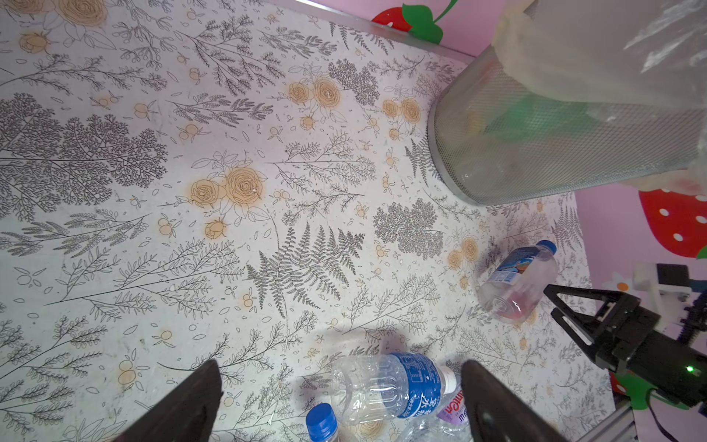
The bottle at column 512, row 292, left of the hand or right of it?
right

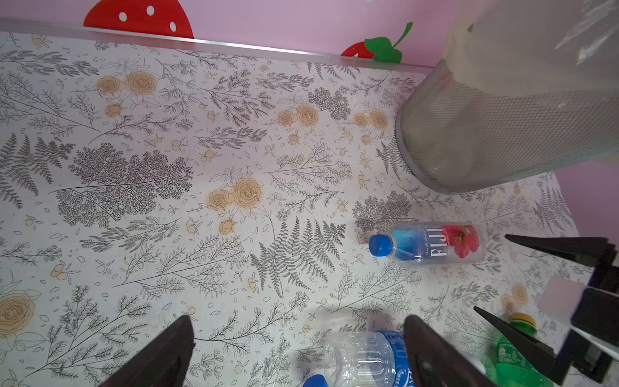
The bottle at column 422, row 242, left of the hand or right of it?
right

